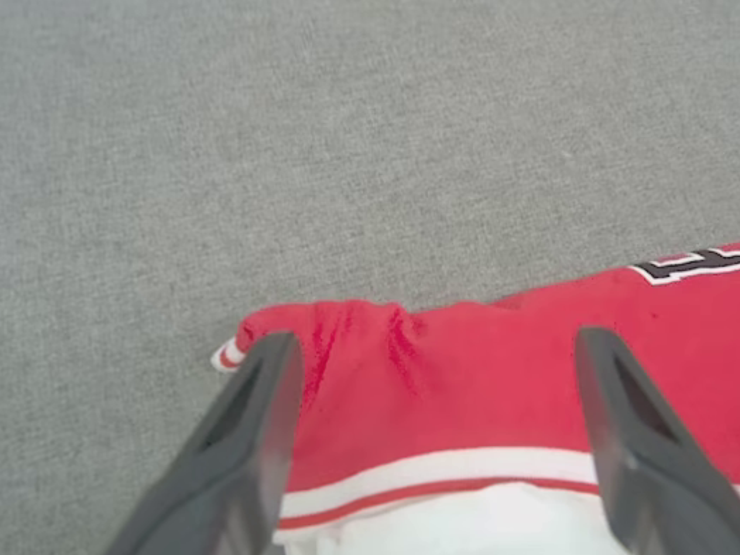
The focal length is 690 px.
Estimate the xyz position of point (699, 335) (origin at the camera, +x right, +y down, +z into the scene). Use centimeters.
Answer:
(11.3, 2.0, 22.4)

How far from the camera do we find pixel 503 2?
33.0cm

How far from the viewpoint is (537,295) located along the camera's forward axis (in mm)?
234

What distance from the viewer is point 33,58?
0.326 metres

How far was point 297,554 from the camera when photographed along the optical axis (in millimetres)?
205

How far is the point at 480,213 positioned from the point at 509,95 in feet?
0.209

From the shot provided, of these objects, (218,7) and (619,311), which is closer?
(619,311)

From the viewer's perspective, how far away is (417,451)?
8.24 inches

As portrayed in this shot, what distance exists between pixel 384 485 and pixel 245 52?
20.7 centimetres

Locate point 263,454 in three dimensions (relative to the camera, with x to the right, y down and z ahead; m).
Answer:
(-0.013, 0.021, 0.085)

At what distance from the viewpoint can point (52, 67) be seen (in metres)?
0.322

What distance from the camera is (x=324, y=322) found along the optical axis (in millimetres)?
209

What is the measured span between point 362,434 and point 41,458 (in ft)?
0.359

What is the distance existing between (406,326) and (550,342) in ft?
0.156

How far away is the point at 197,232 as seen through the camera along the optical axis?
0.272 meters

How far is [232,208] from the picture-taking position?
0.906 feet

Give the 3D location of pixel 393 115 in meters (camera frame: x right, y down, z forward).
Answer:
(0.011, -0.069, 0.294)

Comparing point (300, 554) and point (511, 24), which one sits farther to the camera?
point (511, 24)

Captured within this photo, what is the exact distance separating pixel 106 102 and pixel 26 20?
0.076 metres

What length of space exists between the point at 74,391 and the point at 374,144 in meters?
0.144

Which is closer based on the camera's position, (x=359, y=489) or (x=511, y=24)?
(x=359, y=489)
